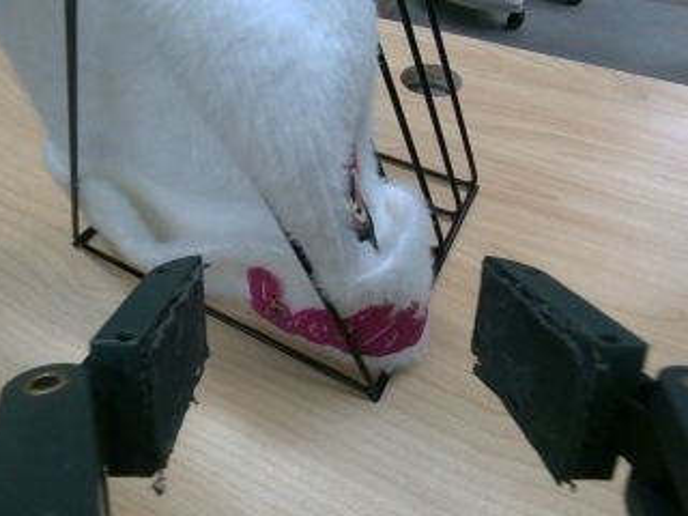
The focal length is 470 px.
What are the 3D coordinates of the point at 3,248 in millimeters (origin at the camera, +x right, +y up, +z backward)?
(-199, 6, -255)

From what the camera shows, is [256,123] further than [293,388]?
No

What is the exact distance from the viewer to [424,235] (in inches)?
7.14

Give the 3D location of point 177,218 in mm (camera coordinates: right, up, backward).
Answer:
(-68, 16, -185)

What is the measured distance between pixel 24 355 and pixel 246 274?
12.7 cm

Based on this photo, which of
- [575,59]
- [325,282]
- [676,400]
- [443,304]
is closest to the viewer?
[676,400]

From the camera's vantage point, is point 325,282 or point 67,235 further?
point 67,235

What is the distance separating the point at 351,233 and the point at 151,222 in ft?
0.305

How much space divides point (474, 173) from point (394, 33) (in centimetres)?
20.9

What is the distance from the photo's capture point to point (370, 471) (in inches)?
7.68

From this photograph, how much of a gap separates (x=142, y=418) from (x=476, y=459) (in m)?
0.170

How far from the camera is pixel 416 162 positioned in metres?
0.243

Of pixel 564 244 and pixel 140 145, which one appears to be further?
pixel 564 244

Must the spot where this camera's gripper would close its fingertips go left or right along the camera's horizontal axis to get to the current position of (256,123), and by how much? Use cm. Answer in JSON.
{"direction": "left", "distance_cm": 2.3}

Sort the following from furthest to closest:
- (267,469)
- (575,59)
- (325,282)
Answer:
(575,59)
(267,469)
(325,282)

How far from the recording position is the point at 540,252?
27.7 centimetres

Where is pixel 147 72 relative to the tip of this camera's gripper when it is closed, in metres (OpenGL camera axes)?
(-0.064, 0.068, -0.037)

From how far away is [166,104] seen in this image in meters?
0.155

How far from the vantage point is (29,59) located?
168 mm

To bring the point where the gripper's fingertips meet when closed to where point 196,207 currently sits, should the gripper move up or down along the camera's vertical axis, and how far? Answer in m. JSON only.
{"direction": "up", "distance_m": 0.026}

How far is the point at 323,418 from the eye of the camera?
0.208m

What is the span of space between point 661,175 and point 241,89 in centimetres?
30.8

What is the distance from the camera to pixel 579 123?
35.8 centimetres

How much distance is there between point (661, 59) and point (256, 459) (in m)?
1.901

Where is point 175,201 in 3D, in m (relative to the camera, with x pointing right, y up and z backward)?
(-0.068, 0.023, -0.183)

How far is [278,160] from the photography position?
0.436ft

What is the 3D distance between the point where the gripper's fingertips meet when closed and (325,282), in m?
0.051
